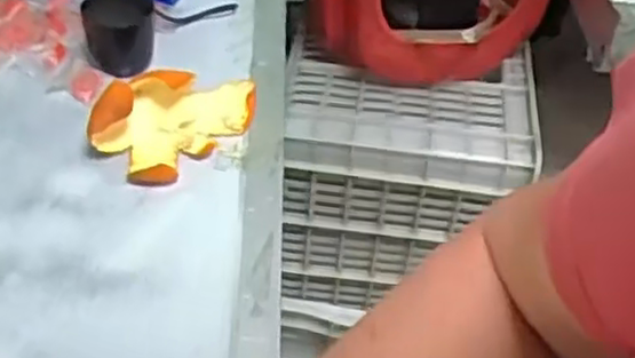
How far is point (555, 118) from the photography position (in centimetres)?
105.8

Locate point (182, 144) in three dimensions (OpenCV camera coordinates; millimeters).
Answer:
(-93, -24, 583)

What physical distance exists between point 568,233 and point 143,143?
1.121 feet

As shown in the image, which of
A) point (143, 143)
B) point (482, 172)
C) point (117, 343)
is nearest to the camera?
point (117, 343)

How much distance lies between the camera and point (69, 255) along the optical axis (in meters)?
0.50

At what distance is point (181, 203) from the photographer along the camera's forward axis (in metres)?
0.55

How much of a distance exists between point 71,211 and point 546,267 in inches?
12.59

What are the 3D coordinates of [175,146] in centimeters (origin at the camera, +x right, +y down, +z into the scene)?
(-9.7, -2.2, 57.8)

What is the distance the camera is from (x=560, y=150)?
1071 millimetres

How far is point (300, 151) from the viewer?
0.86 meters

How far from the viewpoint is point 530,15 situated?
0.84 meters

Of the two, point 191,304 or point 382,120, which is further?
point 382,120

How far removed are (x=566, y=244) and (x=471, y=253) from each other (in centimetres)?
6.2

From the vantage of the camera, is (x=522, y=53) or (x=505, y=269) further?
(x=522, y=53)

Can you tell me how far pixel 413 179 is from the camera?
2.816 ft

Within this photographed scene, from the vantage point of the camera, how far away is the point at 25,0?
26.30 inches

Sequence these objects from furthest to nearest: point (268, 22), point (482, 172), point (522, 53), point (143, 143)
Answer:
1. point (522, 53)
2. point (482, 172)
3. point (268, 22)
4. point (143, 143)

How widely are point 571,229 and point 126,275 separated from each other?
0.29m

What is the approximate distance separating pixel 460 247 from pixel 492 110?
0.54 meters

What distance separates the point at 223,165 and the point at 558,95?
0.63 meters

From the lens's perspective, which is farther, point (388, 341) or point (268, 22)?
point (268, 22)

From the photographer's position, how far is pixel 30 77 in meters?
0.62

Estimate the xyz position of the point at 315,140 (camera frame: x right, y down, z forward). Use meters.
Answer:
(-0.002, -0.039, 0.847)
